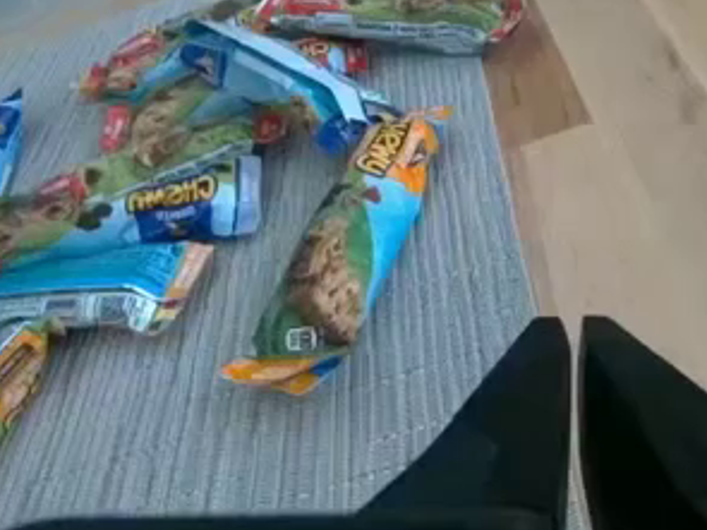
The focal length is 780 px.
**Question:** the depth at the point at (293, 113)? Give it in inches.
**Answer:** ~12.3 in.

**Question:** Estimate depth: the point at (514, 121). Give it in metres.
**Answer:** ~0.296 m.

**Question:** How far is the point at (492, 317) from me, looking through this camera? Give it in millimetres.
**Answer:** ~232 mm.

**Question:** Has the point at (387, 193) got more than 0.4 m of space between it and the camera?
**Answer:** No.

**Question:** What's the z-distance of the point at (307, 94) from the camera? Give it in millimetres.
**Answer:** ~303 mm.

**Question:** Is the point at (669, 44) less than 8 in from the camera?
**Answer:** No.

